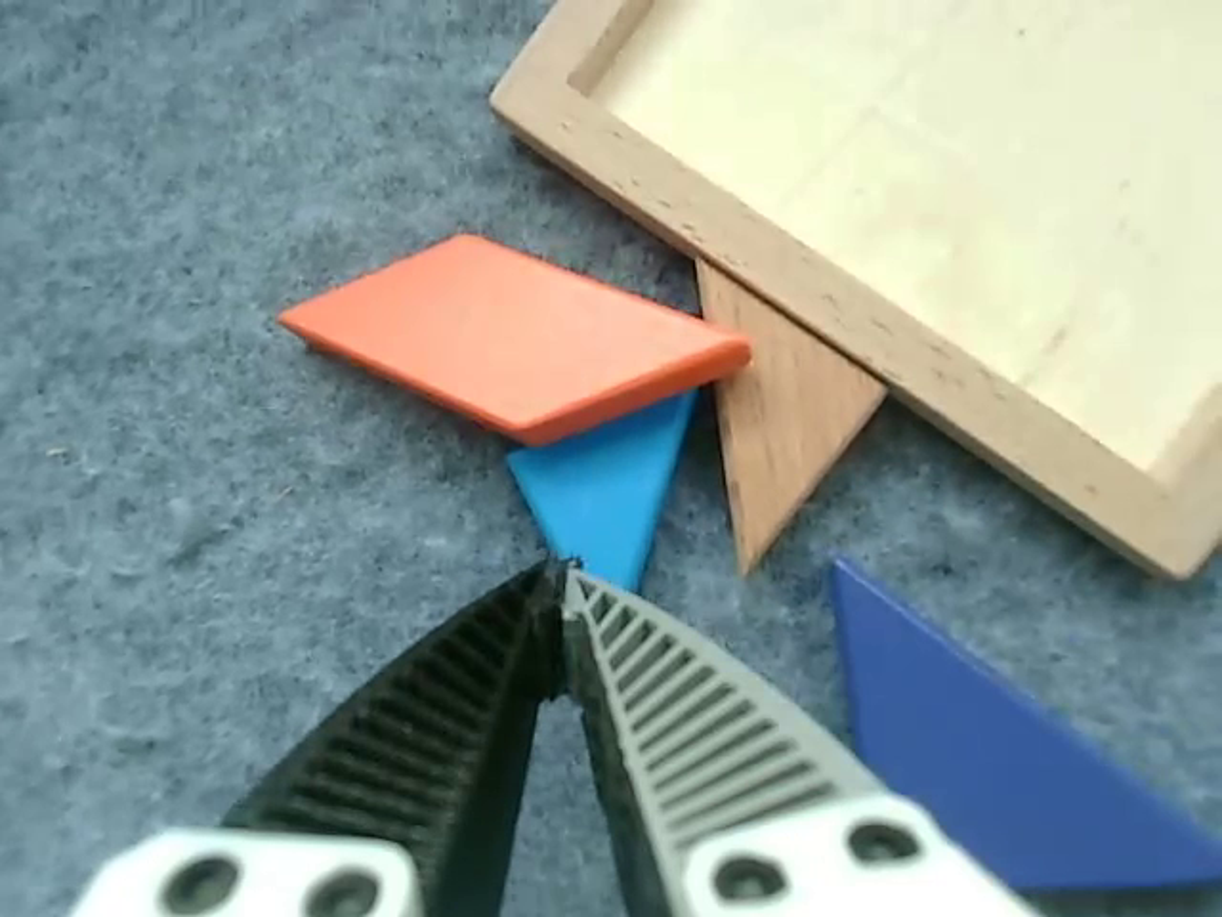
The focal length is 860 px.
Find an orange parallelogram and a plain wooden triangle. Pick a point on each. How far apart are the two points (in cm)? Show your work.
Orange parallelogram: at (506, 335), depth ≈ 12.2 cm
Plain wooden triangle: at (783, 409), depth ≈ 12.0 cm
Offset across the image ≈ 4.0 cm
Depth offset = 12.2 - 12.0 = 0.2 cm
Total distance = sqrt(offset across the image^2 + depth offset^2) = sqrt(4.0^2 + 0.2^2) = 4.0 cm
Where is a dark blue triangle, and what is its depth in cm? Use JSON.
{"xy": [974, 734], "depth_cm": 11.4}
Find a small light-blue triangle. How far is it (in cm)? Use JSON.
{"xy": [608, 488], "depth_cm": 12.5}
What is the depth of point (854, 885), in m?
0.068
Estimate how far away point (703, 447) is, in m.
0.132
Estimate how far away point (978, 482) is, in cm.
12.5
